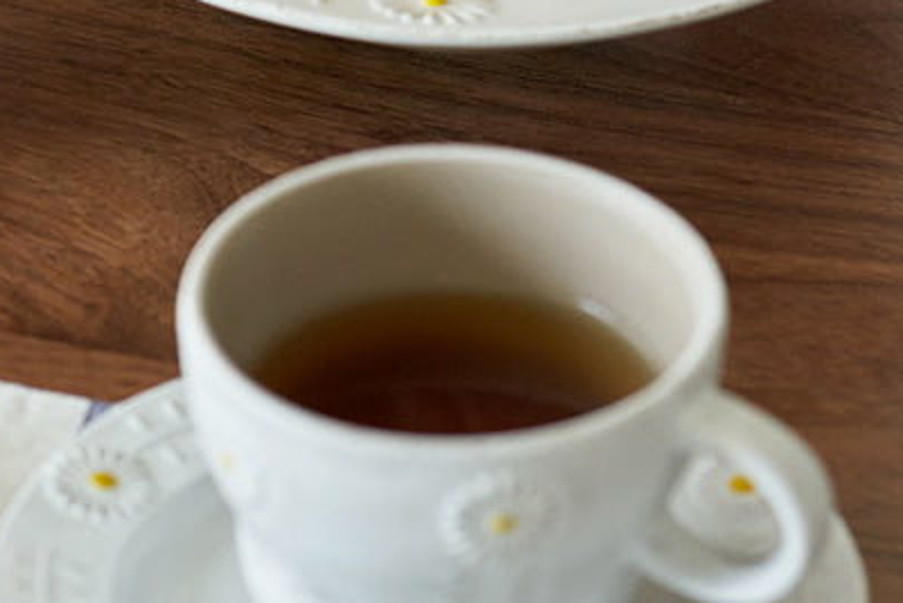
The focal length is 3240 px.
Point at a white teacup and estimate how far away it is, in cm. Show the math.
Position in the image: (479, 502)
Edge pixels: (181, 294), (804, 570)
Apparent size = sqrt((804 - 181)^2 + (570 - 294)^2) = 681 px
Actual size ≈ 10.9 cm
Distance = focal length * actual size / apparent size = 3240 * 10.9 / 681 = 51.9 cm
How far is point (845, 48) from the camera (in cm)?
71.0
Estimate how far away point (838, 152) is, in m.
0.68
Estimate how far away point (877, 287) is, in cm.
64.1
